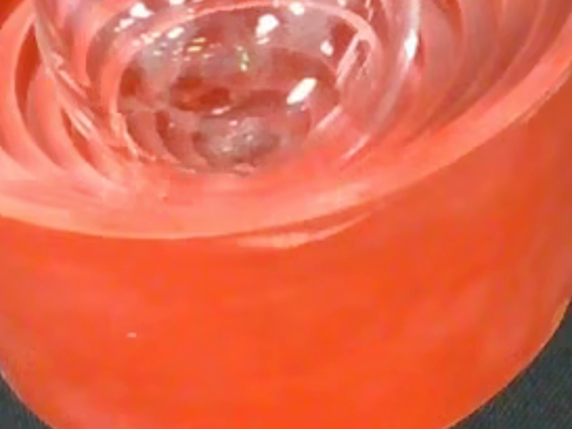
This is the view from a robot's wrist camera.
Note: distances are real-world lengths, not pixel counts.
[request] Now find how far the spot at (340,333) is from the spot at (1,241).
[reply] About 3.9 cm.
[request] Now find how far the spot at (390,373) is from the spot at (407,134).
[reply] About 3.0 cm.
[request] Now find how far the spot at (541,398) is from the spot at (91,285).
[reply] About 6.5 cm.
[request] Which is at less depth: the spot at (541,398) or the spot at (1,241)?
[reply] The spot at (1,241).
